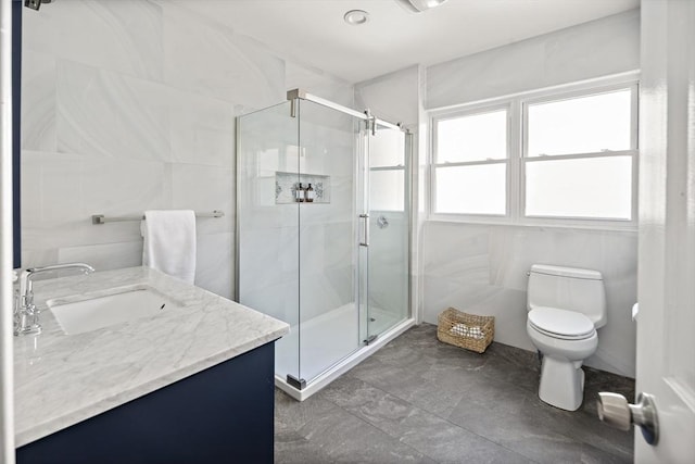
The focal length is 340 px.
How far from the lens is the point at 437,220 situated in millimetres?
3049

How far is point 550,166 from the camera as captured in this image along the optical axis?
8.25ft

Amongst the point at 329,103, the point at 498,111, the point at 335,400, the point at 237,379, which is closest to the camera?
the point at 237,379

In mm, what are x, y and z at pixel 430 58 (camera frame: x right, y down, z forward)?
(691, -1446, 2832)

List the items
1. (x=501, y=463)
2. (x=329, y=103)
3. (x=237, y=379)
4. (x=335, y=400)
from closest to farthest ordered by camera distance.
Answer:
1. (x=237, y=379)
2. (x=501, y=463)
3. (x=335, y=400)
4. (x=329, y=103)

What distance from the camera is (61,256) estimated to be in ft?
5.57

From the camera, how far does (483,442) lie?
1.63 metres

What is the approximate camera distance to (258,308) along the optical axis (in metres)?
2.56

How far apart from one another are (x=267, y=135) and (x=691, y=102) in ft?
7.51

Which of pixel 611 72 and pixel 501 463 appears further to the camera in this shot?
pixel 611 72

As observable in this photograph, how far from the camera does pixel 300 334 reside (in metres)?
2.34

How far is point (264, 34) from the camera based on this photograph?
2406 millimetres

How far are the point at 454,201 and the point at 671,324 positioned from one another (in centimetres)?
262

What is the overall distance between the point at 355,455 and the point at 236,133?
6.80 ft

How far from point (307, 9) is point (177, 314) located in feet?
6.43

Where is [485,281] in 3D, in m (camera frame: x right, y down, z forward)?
(1.13, 0.41, 2.77)

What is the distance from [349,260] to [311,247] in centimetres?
40

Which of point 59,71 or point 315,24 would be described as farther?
point 315,24

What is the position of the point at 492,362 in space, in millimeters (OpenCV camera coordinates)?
(1033, 928, 2424)

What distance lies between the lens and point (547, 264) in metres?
2.47

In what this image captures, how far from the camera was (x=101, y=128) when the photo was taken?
180cm

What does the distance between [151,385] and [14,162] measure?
1022 millimetres
